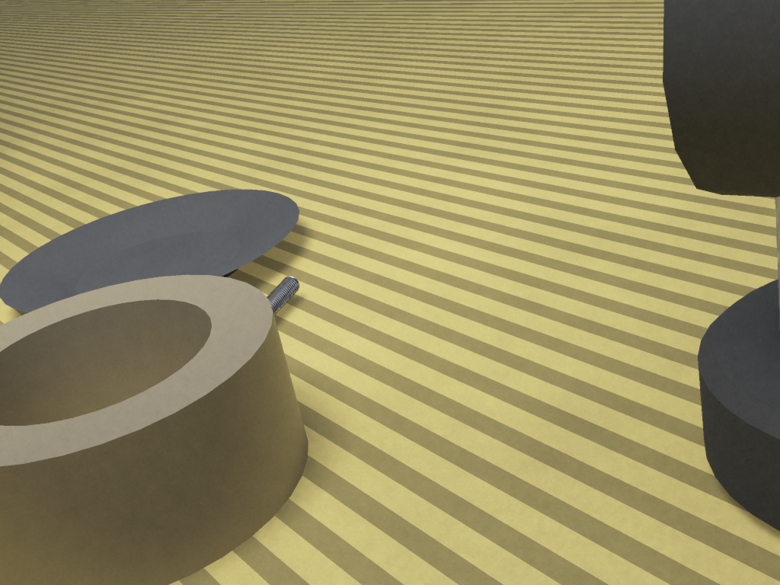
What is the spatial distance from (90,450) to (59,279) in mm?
261

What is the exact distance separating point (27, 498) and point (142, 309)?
0.10 m

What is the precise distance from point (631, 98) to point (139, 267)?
319mm

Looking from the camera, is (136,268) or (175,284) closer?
(175,284)

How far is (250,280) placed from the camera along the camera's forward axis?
46.1 centimetres

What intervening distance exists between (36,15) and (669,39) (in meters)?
2.01

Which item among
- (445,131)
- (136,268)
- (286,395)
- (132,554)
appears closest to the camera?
(132,554)

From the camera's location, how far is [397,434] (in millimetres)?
316

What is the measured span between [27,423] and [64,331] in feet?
0.11

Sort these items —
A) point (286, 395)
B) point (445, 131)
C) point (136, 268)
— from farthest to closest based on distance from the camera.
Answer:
point (445, 131)
point (136, 268)
point (286, 395)

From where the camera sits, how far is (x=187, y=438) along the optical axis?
261 mm

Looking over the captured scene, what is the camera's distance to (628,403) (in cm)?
30.7

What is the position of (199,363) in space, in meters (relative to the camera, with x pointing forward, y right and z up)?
(0.281, -0.054, -0.020)

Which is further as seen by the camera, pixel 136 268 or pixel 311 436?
pixel 136 268

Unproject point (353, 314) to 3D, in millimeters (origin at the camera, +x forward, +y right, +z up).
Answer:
(405, -15, -9)

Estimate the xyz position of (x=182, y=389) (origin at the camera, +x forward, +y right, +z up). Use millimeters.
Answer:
(268, -56, -26)

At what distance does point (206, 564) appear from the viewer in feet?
0.90

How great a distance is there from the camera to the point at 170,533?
0.27m

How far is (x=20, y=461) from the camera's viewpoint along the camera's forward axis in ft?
0.82

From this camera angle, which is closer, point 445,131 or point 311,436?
point 311,436

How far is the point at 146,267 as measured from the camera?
0.49 meters

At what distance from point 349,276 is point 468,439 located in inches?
6.00

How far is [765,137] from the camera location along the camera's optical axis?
20.8cm
